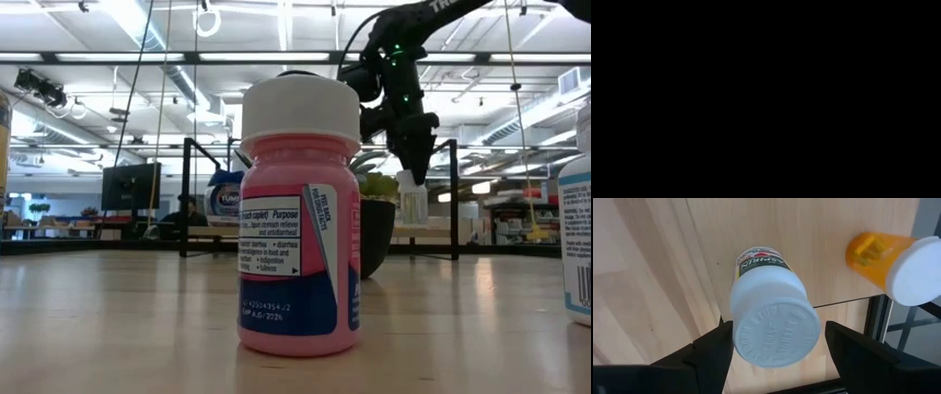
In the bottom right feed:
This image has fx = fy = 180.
Along the camera's viewing axis, the white cap seen at column 916, row 273 is 0.117 meters out.
To bring the fingertips to the white-capped aspirin bottle seen at column 767, row 301, the gripper must move 0.010 meters to the left, 0.027 meters up and 0.024 meters back.
Lining the jaws up with the white cap seen at column 916, row 273 requires a translation of 0.090 meters to the right and 0.030 meters up.
